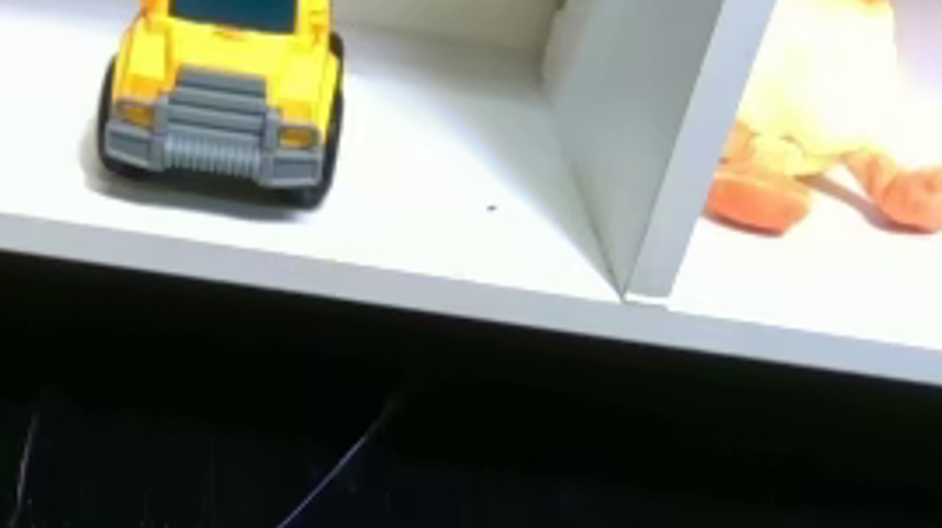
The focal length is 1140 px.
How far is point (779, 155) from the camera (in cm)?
35.1
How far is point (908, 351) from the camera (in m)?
0.305
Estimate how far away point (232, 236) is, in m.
0.292
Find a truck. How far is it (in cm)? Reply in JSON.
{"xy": [225, 82], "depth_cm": 27.8}
